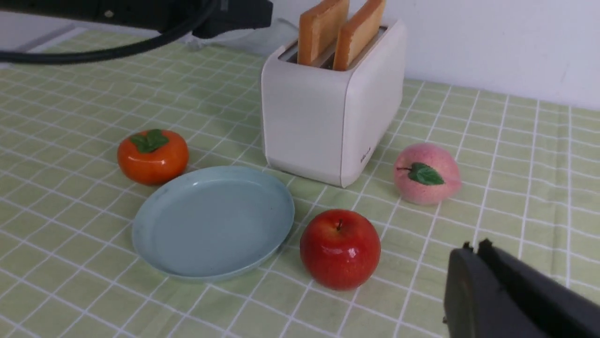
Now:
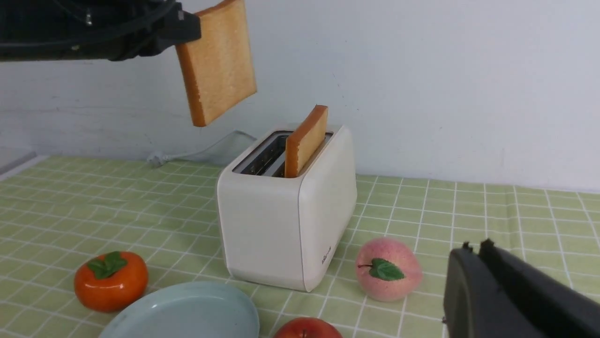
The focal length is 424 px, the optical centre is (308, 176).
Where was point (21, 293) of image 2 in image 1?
[67, 160]
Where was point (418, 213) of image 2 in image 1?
[464, 123]
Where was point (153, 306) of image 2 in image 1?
[194, 184]
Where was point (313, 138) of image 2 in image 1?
[367, 30]
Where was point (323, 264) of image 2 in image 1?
[361, 163]
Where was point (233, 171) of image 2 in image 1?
[279, 58]
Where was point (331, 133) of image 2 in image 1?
[385, 27]
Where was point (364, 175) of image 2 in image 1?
[411, 79]
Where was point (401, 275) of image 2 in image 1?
[441, 181]
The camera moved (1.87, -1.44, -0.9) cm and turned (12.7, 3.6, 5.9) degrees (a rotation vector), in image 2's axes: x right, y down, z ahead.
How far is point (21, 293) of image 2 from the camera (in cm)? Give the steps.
In image 1: (67, 160)
Lens distortion: small
Without the rotation = (67, 160) rotated by (-12.7, -3.6, -5.9) degrees = (29, 284)
Shift in y = 284 - 293 = -9 px, too small to triangulate
Depth: about 60.8 cm
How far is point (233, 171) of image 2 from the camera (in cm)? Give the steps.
In image 1: (279, 58)
Lens distortion: small
Without the rotation = (279, 58) rotated by (-12.7, -3.6, -5.9) degrees = (247, 159)
Shift in x = 247 - 233 = 14 px
Pixels from centre = 247 - 308 = -61 px
Depth = (focal length * move right - pixels from centre * move ahead) / shift = (424 * 1.87 - (-61) * (-0.9)) / 14 = (792.88 - 54.9) / 14 = 737.98 / 14 = 52.7 cm
